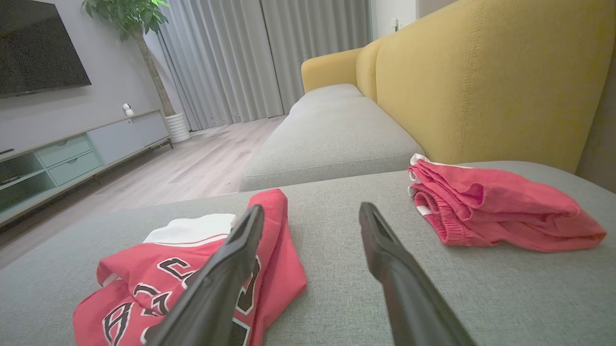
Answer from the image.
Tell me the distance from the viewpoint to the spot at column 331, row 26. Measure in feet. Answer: 10.6
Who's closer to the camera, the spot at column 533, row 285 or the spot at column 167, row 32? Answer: spot at column 533, row 285
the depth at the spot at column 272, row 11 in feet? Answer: 10.5
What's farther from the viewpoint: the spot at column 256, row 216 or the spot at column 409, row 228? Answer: spot at column 409, row 228
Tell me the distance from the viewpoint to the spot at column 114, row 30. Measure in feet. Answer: 8.8
